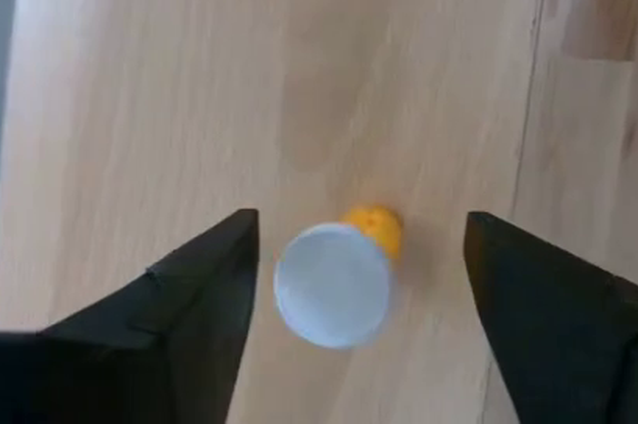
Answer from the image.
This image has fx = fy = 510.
Measure the sideways offset of the white cap at x=334, y=281 from the jaws. Use centimeters. left 0.9 cm
What depth does the camera see the white cap at x=334, y=281 at? Use centimeters. ~8.7 cm
